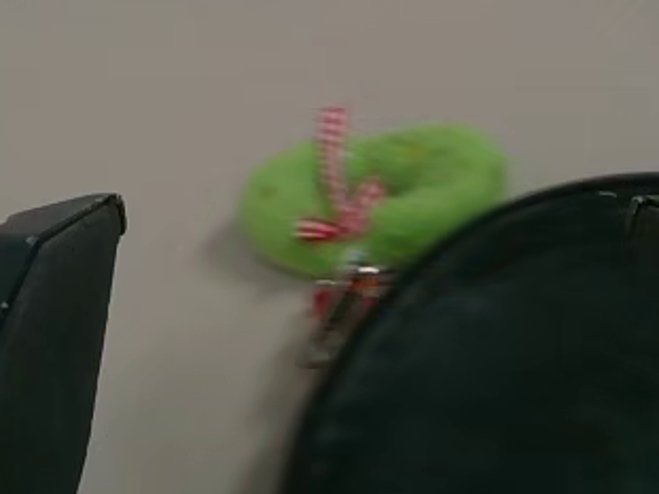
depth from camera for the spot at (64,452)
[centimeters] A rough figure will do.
The spot at (64,452) sits about 8 centimeters away.
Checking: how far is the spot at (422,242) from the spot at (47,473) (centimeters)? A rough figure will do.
Roughly 16 centimeters.
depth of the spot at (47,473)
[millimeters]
Roughly 77 millimeters from the viewpoint.
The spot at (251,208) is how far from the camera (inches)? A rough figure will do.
Looks like 10 inches.
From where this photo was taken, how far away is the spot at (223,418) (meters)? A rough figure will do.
0.21 meters from the camera.
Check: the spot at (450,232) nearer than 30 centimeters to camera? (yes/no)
Yes
